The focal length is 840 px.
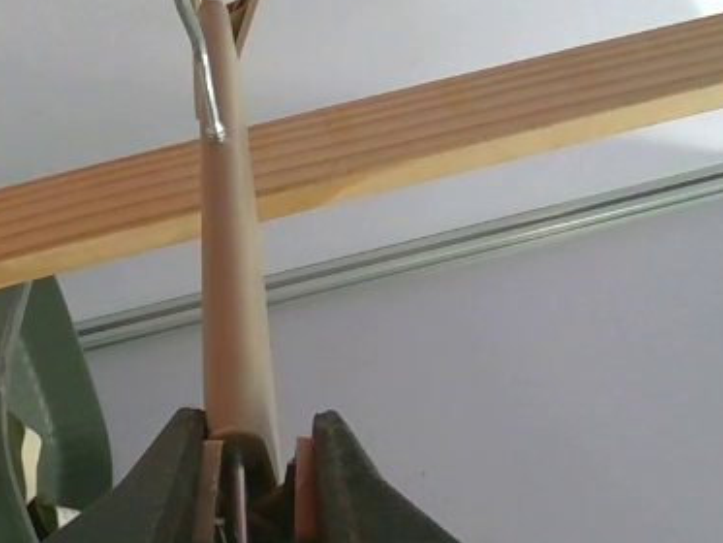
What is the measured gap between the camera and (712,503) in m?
0.85

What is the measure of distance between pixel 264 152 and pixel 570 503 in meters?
0.62

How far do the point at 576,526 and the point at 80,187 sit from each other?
2.166 ft

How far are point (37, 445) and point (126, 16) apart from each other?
39.0 cm

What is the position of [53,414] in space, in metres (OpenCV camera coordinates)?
(-0.314, 0.145, 0.816)

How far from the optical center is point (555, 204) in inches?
39.82

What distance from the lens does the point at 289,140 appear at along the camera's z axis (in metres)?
0.36

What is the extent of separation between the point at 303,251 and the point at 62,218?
0.62 metres

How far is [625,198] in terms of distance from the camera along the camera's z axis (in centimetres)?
101.4

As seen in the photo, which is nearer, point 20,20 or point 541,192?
point 20,20

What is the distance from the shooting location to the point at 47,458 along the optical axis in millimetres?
791

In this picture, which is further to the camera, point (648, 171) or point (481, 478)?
point (648, 171)

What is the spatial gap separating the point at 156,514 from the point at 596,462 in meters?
0.84

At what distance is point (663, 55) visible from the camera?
15.32 inches

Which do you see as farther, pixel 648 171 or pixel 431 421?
pixel 648 171

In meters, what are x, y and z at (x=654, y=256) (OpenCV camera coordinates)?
(0.332, -0.015, 0.998)

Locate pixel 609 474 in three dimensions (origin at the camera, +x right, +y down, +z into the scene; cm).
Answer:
(24.9, 20.6, 86.5)

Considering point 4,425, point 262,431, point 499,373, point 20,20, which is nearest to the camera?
point 262,431

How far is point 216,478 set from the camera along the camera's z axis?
114mm

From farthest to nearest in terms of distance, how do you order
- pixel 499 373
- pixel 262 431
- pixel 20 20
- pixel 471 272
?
1. pixel 471 272
2. pixel 499 373
3. pixel 20 20
4. pixel 262 431

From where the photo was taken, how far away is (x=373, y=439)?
0.89 metres

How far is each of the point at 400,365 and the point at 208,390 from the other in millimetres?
794

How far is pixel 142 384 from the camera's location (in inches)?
35.99
